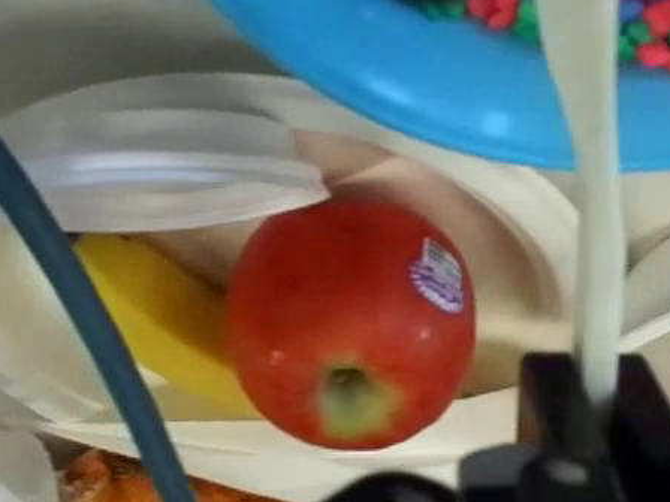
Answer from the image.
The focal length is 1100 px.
Tapping the banana on its right side as the camera sees it: will that move the banana away from the apple?
A. yes B. no
Answer: A
Which vertical edge of the frame is the closest one to the blue bowl at (443, 81), right or left?
A. right B. left
Answer: A
Would sliding the apple leftward in the image start closing the horizontal gap to the banana?
A. yes B. no
Answer: A
